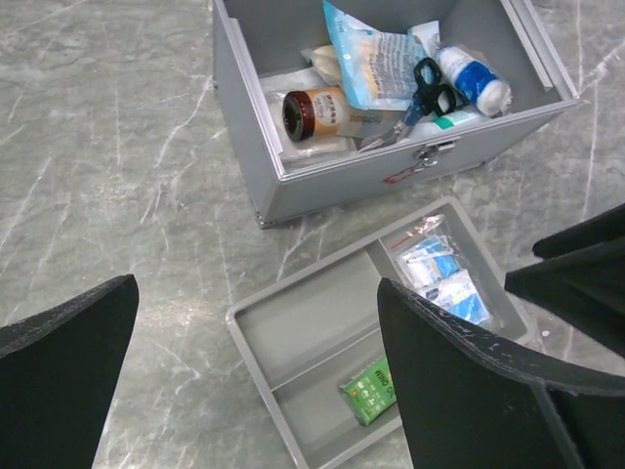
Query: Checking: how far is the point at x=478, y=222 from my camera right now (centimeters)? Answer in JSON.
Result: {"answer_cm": 43.8}
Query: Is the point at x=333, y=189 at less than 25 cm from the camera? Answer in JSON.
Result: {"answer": false}
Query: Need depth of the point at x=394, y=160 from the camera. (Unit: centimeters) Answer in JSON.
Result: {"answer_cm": 31.8}
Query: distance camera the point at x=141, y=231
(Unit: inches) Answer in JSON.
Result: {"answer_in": 14.2}
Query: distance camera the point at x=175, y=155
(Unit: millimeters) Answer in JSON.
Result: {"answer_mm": 385}
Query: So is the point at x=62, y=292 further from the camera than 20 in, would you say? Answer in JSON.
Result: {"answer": false}
